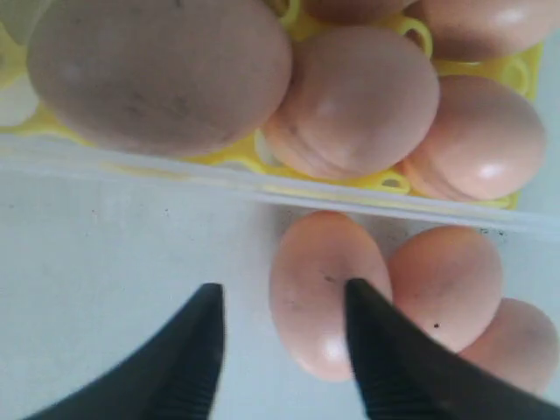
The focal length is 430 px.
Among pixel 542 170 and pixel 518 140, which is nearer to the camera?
pixel 518 140

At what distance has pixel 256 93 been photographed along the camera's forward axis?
0.094 metres

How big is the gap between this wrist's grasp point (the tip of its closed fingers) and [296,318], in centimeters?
1.5

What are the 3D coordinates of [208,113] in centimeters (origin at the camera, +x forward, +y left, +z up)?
(9.0, 1.5, 1.7)

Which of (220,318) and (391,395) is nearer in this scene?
(391,395)

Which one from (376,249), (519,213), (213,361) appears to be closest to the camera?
(213,361)

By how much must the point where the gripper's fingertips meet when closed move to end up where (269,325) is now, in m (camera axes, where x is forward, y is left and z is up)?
(0.055, 0.005, -0.020)

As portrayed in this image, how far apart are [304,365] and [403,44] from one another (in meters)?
0.099

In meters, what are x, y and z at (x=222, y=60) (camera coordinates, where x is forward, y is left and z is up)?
(0.088, 0.011, 0.027)

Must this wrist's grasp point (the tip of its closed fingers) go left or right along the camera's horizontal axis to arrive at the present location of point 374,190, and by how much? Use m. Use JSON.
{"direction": "right", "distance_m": 0.029}

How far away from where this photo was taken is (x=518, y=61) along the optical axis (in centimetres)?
15.5

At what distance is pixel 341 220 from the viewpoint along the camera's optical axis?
0.147 meters

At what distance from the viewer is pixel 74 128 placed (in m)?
0.095

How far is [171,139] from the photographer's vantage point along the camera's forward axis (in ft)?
0.306

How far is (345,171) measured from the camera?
0.373 feet

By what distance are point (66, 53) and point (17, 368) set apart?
0.351 ft

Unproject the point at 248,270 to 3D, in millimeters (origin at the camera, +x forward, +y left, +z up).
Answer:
(169, 12, -31)

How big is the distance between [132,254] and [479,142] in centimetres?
11.7

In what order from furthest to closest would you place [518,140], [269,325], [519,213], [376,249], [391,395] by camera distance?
1. [519,213]
2. [269,325]
3. [376,249]
4. [518,140]
5. [391,395]

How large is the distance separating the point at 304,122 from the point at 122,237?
8.0 centimetres

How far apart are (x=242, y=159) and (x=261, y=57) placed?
39 mm

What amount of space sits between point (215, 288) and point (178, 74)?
2.15 inches

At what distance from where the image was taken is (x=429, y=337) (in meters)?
0.086

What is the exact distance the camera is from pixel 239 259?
167mm

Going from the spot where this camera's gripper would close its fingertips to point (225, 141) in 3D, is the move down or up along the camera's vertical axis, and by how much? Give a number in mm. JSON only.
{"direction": "up", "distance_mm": 45}

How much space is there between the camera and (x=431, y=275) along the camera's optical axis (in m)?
0.153

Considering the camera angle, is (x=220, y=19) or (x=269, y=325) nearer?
(x=220, y=19)
